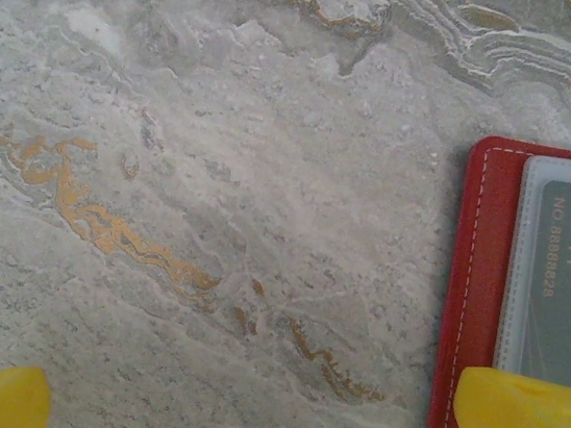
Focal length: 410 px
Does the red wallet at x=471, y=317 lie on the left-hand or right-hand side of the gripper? Right
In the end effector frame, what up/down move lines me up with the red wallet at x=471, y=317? Up by 0.8 centimetres
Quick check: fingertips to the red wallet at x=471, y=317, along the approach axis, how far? 1.7 centimetres
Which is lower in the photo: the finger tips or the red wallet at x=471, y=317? The finger tips
